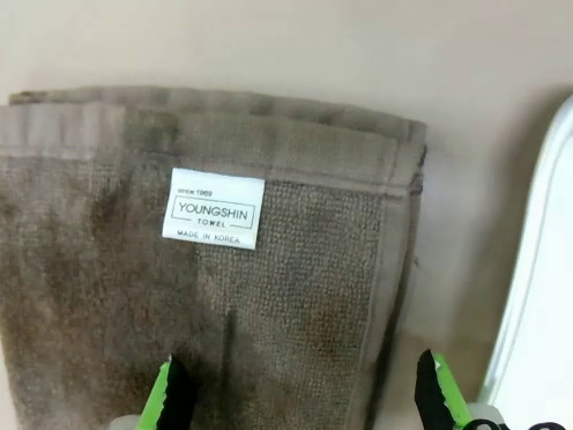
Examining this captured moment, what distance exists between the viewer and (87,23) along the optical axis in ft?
0.476

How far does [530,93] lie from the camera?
13.9cm

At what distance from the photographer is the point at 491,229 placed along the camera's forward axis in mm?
144

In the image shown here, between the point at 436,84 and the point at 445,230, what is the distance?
2.08 inches

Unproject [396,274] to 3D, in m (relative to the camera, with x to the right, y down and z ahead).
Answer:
(0.037, 0.020, 0.137)

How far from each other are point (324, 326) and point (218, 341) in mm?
37

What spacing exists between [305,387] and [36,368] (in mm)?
114

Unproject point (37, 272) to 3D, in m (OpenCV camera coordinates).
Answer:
(-0.097, 0.021, 0.144)

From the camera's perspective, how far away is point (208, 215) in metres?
0.135

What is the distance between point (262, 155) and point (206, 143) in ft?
0.062

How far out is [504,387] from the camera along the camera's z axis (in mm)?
146

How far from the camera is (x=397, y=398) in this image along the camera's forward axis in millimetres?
152

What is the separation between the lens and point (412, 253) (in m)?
0.146

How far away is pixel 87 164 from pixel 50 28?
68 millimetres

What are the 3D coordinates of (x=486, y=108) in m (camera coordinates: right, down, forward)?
(0.074, -0.040, 0.141)

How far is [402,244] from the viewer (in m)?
0.135

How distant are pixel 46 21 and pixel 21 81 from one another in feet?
0.091

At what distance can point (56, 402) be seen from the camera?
15.0 cm
